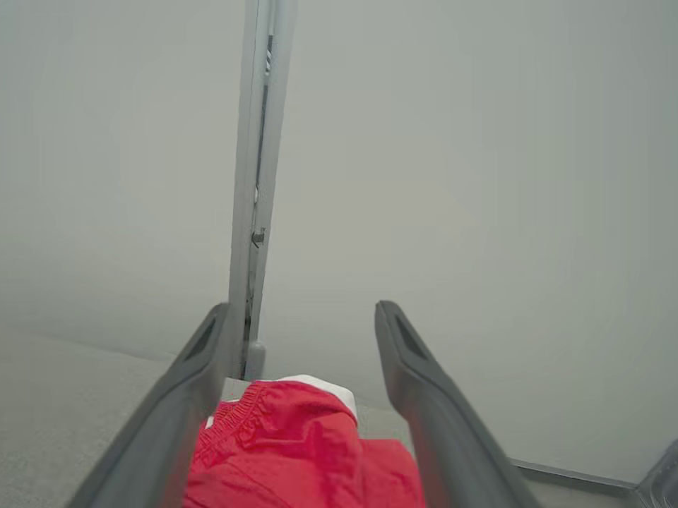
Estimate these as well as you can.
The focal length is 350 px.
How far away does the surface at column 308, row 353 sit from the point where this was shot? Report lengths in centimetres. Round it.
74 centimetres

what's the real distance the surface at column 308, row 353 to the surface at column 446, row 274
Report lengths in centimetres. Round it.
32 centimetres

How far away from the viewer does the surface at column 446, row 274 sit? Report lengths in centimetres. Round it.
67 centimetres

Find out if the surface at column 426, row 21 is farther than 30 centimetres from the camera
yes

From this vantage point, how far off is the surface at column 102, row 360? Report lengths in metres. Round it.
0.44 metres

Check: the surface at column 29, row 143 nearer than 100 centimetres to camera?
yes

